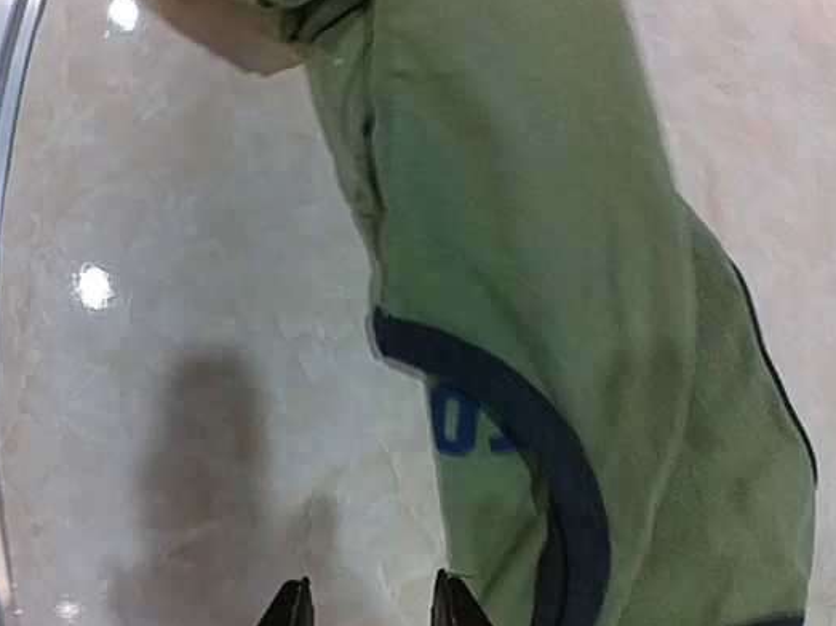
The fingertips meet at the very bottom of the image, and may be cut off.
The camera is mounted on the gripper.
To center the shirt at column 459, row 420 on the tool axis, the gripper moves 0.034 m to the right and 0.029 m down.
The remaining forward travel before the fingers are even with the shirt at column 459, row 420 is 0.102 m.
